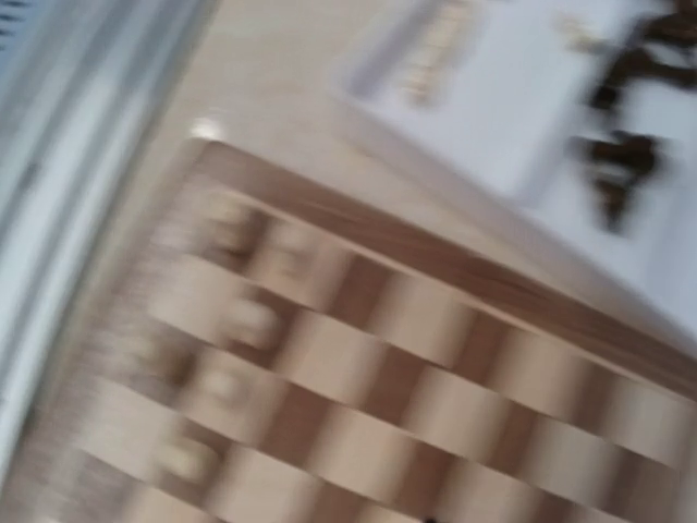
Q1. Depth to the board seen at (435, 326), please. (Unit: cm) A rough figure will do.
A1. 23 cm

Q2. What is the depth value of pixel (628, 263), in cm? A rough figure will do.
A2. 27 cm

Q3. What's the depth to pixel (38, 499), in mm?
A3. 196 mm

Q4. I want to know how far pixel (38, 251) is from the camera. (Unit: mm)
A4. 248 mm

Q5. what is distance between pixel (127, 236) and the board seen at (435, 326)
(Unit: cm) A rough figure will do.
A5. 15 cm

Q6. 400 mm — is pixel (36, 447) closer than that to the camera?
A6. yes

